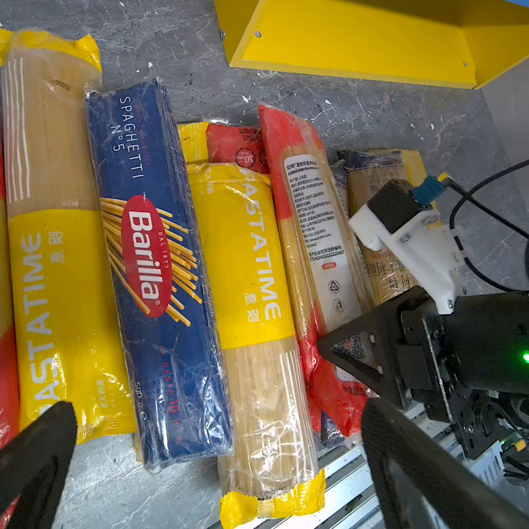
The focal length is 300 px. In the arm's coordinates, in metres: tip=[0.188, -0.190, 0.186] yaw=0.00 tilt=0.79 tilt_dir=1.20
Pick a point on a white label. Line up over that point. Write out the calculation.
White label: at (314, 219)
Where the gripper would land: (159, 378)
Offset right in the picture ≈ 0.126 m
Offset up in the picture ≈ 0.115 m
Picture right, in the arm's axes = (cos(yaw), sin(yaw)) = (cos(0.00), sin(0.00)) = (1.000, 0.000)
Picture up, in the arm's axes = (-sin(yaw), cos(yaw)) = (0.000, 1.000)
Move = offset right × picture right + offset up × picture up = 0.126 × (1.000, 0.000) + 0.115 × (0.000, 1.000) = (0.126, 0.115) m
Target = tip + move = (0.188, -0.190) + (0.126, 0.115) = (0.314, -0.075) m
Length of the move = √(0.126² + 0.115²) = 0.171 m
Lined up already (within 0.02 m)? 0.171 ≥ 0.02, so no
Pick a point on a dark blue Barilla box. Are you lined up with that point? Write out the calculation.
Dark blue Barilla box: at (159, 265)
Where the gripper would land: (159, 378)
Offset right in the picture ≈ -0.004 m
Offset up in the picture ≈ 0.070 m
Picture right, in the arm's axes = (cos(yaw), sin(yaw)) = (cos(0.00), sin(0.00)) = (1.000, 0.000)
Picture up, in the arm's axes = (-sin(yaw), cos(yaw)) = (0.000, 1.000)
Move = offset right × picture right + offset up × picture up = -0.004 × (1.000, 0.000) + 0.070 × (0.000, 1.000) = (-0.004, 0.070) m
Target = tip + move = (0.188, -0.190) + (-0.004, 0.070) = (0.184, -0.120) m
Length of the move = √((-0.004)² + 0.070²) = 0.070 m
Lined up (within 0.02 m)? 0.070 ≥ 0.02, so no
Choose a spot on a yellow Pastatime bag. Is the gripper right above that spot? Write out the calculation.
Yellow Pastatime bag: at (255, 284)
Where the gripper would land: (159, 378)
Offset right in the picture ≈ 0.077 m
Offset up in the picture ≈ 0.062 m
Picture right, in the arm's axes = (cos(yaw), sin(yaw)) = (cos(0.00), sin(0.00)) = (1.000, 0.000)
Picture up, in the arm's axes = (-sin(yaw), cos(yaw)) = (0.000, 1.000)
Move = offset right × picture right + offset up × picture up = 0.077 × (1.000, 0.000) + 0.062 × (0.000, 1.000) = (0.077, 0.062) m
Target = tip + move = (0.188, -0.190) + (0.077, 0.062) = (0.265, -0.128) m
Length of the move = √(0.077² + 0.062²) = 0.099 m
Lined up (within 0.02 m)? 0.099 ≥ 0.02, so no
